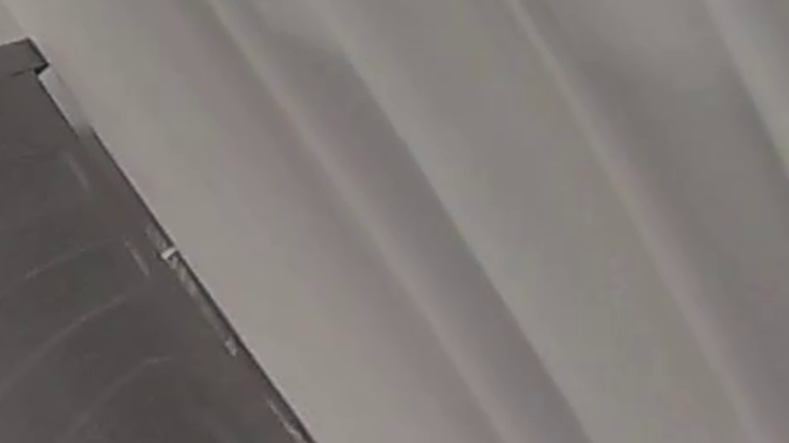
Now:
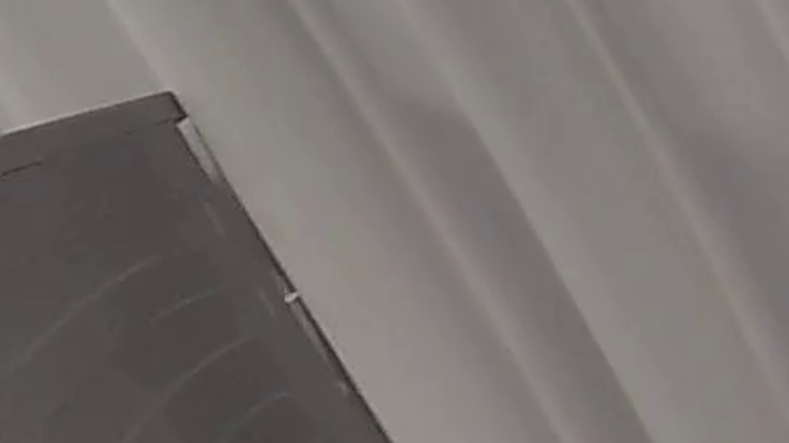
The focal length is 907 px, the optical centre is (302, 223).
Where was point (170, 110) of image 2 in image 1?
[29, 59]
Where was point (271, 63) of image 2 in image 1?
[138, 4]
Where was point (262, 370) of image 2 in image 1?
[134, 336]
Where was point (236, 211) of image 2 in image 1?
[106, 165]
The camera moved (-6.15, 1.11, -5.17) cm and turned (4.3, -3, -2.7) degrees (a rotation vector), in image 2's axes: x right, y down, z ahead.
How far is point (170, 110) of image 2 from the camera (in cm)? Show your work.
In image 1: (29, 59)
Lens distortion: too large to triangulate
Depth by eye ≈ 77.3 cm
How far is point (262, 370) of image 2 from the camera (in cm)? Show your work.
In image 1: (134, 336)
Lens distortion: small
Corrected for the turn = (134, 336) rotated by (-4.3, 3, 2.7) degrees = (174, 398)
Disparity in x = 174 − 262 = -88 px
Pixels from centre = 174 − 302 = -128 px
Depth = (focal length × move right − pixels from centre × move ahead) / disparity = (907 × (-6.15) − (-128) × (-5.17)) / (-88) = (-5578.05 − 661.76) / (-88) = -6239.81 / (-88) = 70.9 cm
